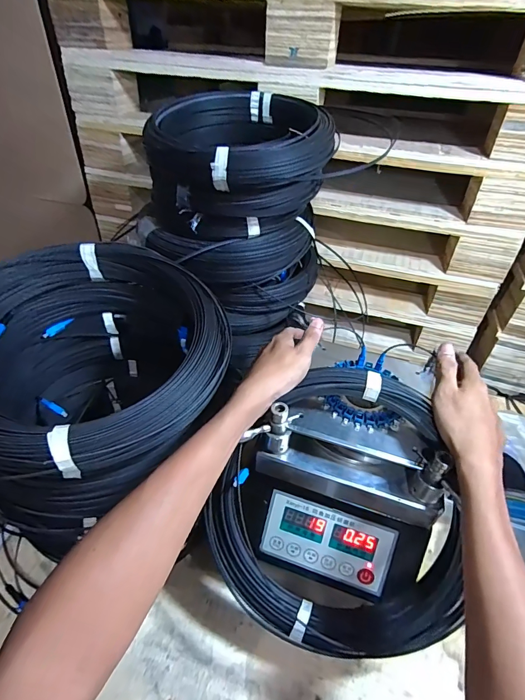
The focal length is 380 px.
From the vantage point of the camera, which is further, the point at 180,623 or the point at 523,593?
the point at 180,623

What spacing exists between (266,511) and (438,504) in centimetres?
20.0

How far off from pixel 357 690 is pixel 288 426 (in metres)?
0.350

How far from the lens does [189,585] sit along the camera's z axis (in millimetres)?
544

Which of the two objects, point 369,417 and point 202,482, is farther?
point 369,417

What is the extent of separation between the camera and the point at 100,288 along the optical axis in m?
0.558

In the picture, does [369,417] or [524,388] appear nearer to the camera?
[369,417]

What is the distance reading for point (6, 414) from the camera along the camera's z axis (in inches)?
21.10

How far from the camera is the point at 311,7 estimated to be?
2.138 ft

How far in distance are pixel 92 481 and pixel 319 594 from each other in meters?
0.376

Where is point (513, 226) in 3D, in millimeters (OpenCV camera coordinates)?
(504, -248, 761)

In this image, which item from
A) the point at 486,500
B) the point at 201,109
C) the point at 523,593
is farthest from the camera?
the point at 201,109

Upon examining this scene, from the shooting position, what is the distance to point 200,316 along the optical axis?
0.453 m

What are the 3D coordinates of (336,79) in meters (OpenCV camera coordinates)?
(0.139, -0.503, 0.706)

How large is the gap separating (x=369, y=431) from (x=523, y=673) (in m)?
0.224

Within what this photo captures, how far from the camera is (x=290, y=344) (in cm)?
44.9

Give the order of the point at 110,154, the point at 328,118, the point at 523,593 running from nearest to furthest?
the point at 523,593, the point at 328,118, the point at 110,154

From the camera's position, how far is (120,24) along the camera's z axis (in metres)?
0.826

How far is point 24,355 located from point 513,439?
2.532ft

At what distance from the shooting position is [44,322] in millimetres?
532

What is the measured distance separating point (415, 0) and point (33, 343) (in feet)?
2.644

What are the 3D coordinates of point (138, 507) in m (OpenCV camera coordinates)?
(-0.099, 0.126, 0.304)

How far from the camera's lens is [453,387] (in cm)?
40.3
